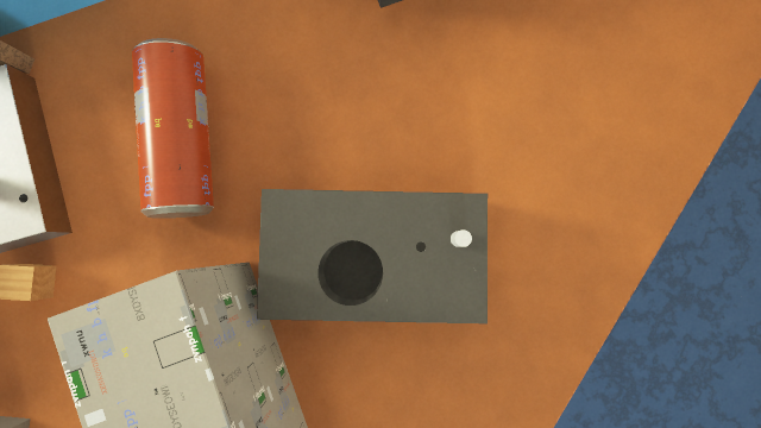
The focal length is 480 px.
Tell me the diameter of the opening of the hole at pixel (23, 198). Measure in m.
0.007 metres
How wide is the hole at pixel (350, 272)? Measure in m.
0.048 metres
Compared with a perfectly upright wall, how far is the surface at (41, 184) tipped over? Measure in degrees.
1°
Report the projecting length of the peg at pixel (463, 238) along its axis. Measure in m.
0.021 metres
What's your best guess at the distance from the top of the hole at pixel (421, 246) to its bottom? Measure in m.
0.004 metres
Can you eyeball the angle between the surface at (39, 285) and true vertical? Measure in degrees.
0°
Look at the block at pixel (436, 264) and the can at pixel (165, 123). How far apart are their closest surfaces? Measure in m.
0.045 metres
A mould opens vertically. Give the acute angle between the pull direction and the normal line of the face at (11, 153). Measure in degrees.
0°
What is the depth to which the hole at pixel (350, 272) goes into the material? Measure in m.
0.040 metres
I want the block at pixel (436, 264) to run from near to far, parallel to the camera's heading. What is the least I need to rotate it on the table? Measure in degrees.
87°
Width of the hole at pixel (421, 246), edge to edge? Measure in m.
0.007 metres
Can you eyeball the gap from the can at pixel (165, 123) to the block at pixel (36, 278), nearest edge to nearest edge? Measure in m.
0.095 metres
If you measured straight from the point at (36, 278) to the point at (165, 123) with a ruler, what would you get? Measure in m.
0.165 metres
